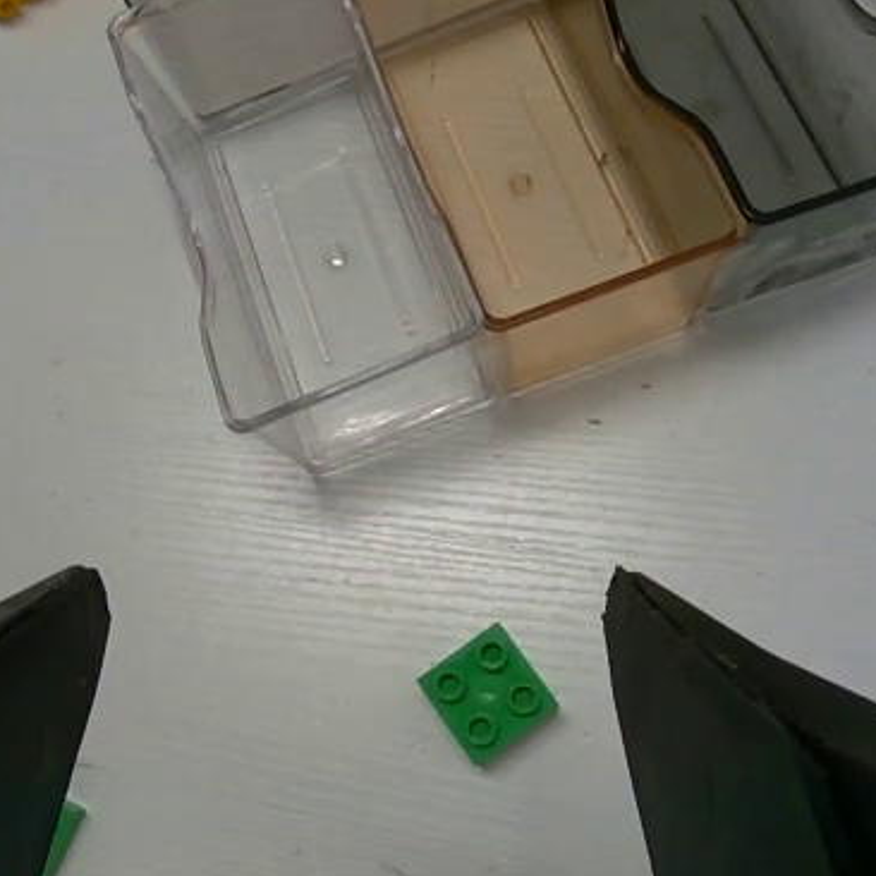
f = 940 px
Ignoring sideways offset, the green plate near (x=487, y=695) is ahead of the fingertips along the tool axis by 52 mm.
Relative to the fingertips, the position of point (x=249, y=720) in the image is lower.
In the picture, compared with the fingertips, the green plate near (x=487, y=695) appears lower.
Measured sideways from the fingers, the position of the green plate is 35 mm right.
